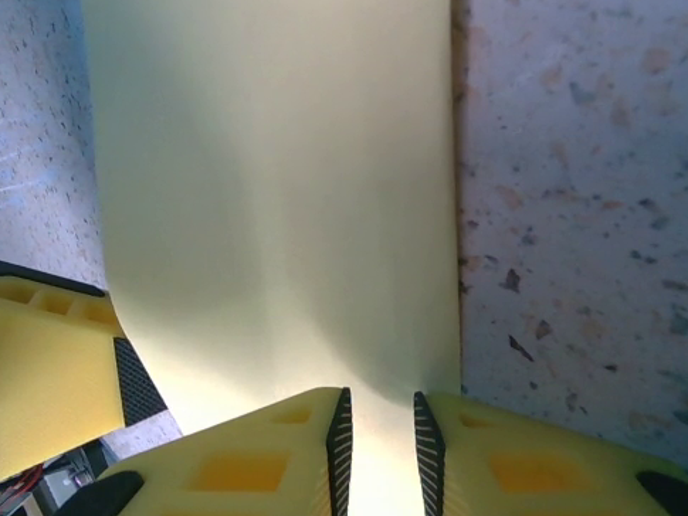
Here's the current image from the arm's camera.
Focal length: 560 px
How should the TCP move vertically in its camera image, up or down, to point straight at the pale sheet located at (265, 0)? up
What's the z-distance of the pale sheet from the camera in m? Digits only. 0.080
How far left/right must the TCP travel to sit in line with the pale sheet in m? Digits only. Use signs: + is right. -0.018
